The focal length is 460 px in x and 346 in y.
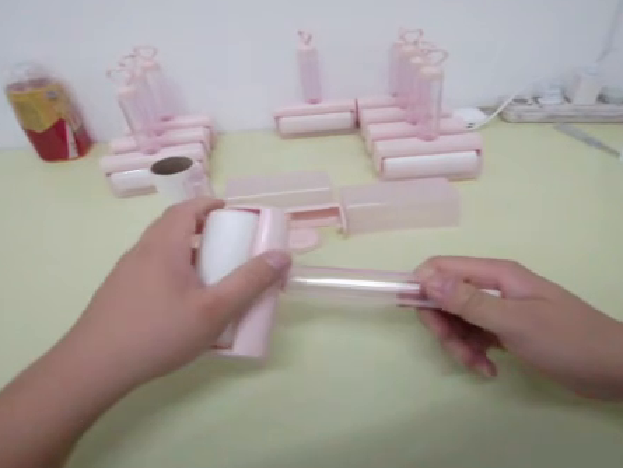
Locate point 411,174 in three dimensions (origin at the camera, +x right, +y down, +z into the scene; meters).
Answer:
(0.109, -0.085, 0.493)

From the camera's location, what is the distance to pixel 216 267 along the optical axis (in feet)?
0.982

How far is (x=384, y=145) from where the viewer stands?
1.603 feet

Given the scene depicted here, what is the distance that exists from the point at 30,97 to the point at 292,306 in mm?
492

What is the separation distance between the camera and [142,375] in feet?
0.803

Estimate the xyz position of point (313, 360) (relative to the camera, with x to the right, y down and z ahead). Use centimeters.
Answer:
(0.1, 10.8, 34.5)

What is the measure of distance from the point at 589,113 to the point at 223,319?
24.25 inches

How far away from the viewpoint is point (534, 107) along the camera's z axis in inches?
24.12

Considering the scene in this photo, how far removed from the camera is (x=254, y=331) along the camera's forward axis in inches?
11.47

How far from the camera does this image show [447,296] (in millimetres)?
269

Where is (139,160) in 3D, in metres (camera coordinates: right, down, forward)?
(-0.199, -0.111, 0.511)

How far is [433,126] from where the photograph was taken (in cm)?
48.2

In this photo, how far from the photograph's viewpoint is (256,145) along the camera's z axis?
875 millimetres

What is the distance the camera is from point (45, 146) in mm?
613
